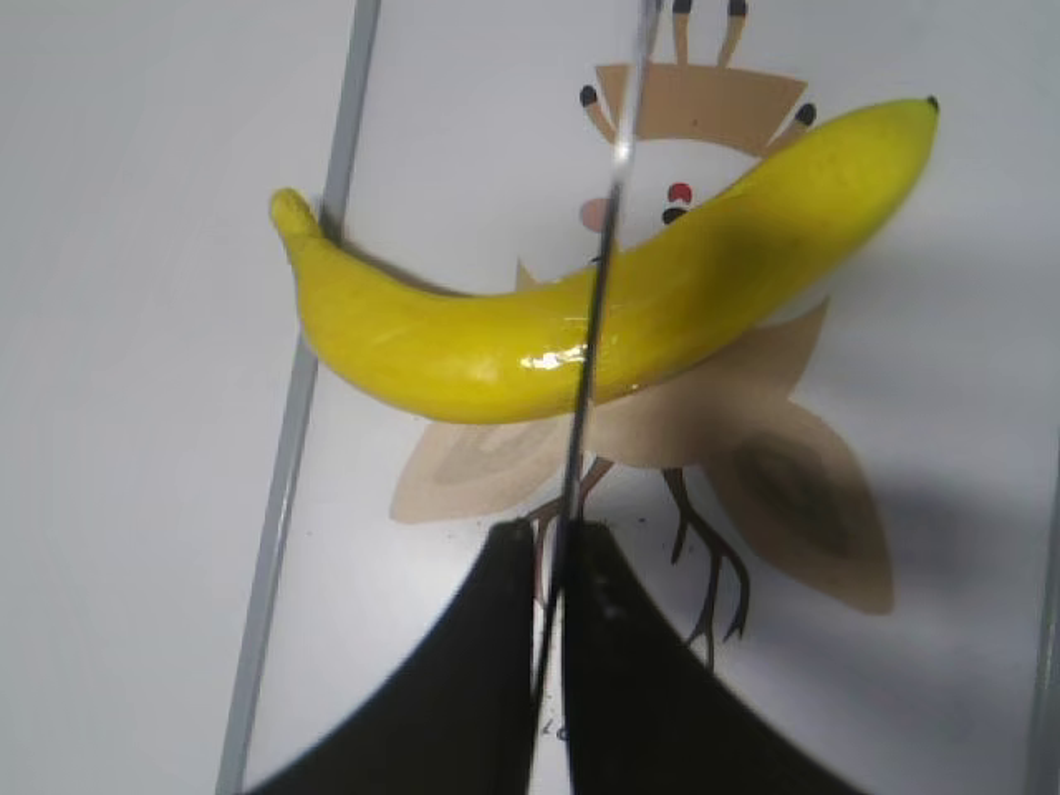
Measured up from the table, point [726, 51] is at 0 cm.
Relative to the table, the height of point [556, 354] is 4 cm.
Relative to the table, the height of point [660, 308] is 4 cm.
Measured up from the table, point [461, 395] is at 3 cm.
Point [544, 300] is 4 cm above the table.
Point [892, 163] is 2 cm above the table.
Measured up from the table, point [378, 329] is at 3 cm.
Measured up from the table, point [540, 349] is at 4 cm.
